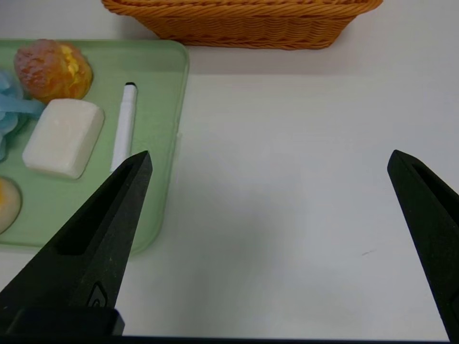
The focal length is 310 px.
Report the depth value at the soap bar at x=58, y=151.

12.6in

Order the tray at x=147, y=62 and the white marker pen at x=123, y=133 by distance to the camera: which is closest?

The white marker pen

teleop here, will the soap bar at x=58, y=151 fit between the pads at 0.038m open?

No

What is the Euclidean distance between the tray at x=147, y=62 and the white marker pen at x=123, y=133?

4.4in

